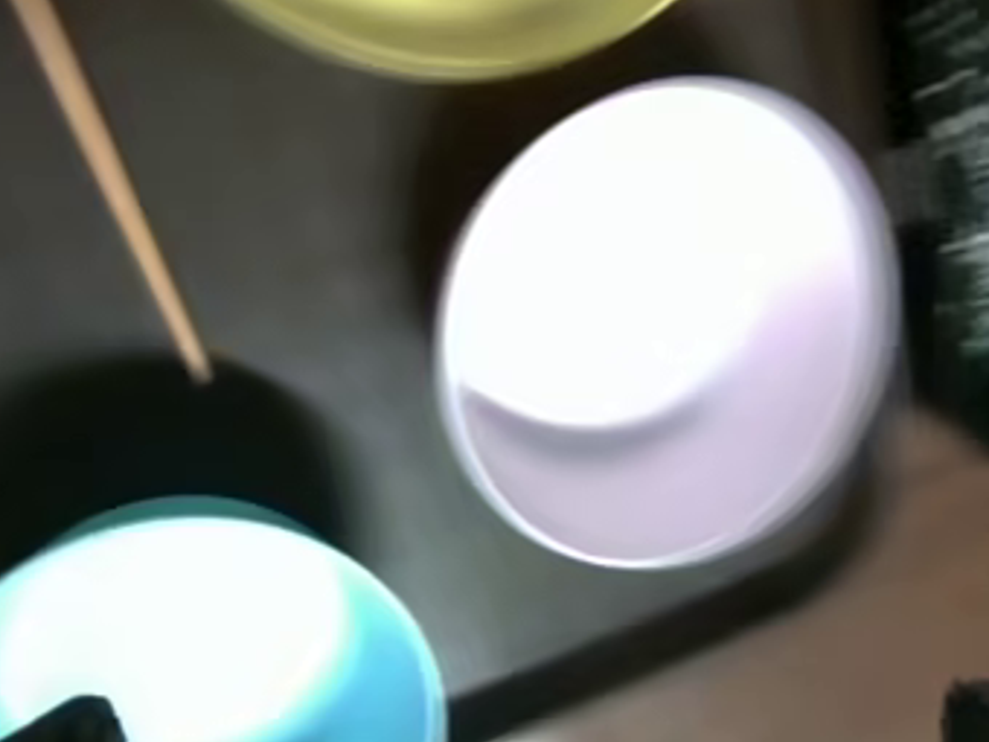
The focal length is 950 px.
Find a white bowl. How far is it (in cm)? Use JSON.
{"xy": [670, 344], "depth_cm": 27.9}
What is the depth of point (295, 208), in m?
0.236
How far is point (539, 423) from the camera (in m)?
0.271
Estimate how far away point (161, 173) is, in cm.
22.4
